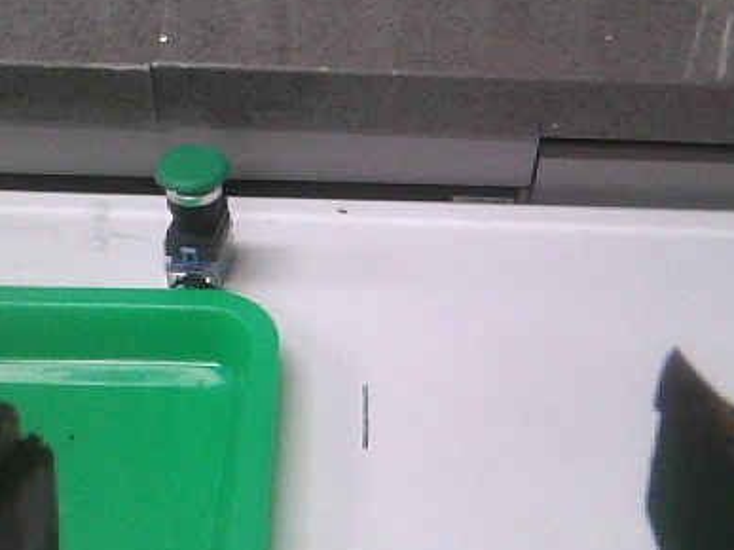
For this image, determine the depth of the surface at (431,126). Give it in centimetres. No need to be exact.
54
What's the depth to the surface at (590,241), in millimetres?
561
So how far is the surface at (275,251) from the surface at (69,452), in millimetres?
168
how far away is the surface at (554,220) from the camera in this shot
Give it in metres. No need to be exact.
0.57
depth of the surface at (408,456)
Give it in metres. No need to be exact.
0.44
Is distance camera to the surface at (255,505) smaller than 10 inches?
no
